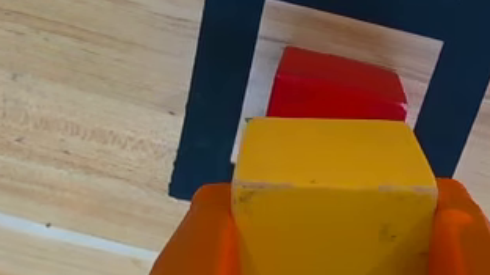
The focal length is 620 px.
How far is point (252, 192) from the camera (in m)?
0.124
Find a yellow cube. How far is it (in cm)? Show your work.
Position in the image: (332, 194)
Edges: (240, 230), (431, 235)
Apparent size = √((431 − 240)² + (235 − 230)²) = 191 px
Real size ≈ 4.0 cm
Distance = focal length × real size ÷ apparent size = 620 × 4.0 ÷ 191 = 13.0 cm
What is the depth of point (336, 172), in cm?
12.8
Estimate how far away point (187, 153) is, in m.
0.232
